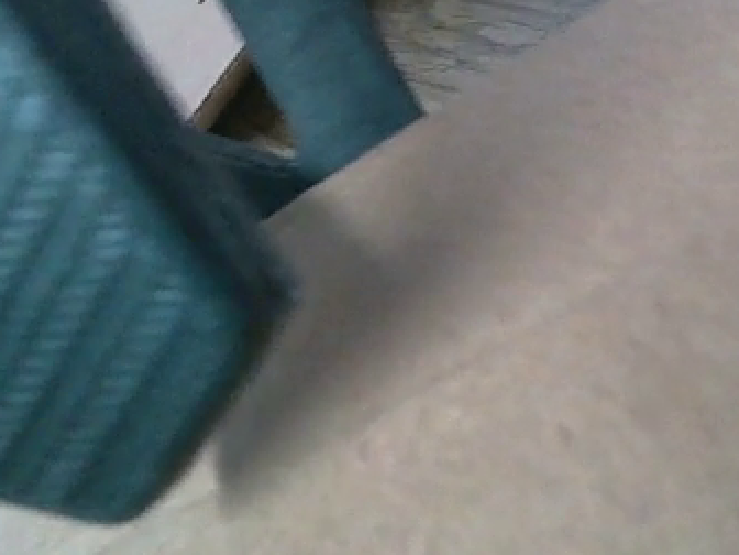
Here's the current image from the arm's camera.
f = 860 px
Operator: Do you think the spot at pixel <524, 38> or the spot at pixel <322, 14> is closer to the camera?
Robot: spot at pixel <322, 14>
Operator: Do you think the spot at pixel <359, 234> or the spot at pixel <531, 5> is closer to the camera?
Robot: spot at pixel <359, 234>
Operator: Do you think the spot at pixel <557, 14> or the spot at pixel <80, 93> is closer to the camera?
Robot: spot at pixel <80, 93>
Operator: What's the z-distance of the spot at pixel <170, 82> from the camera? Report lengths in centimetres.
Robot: 32.2
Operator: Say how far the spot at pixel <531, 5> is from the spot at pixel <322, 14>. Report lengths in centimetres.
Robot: 15.8
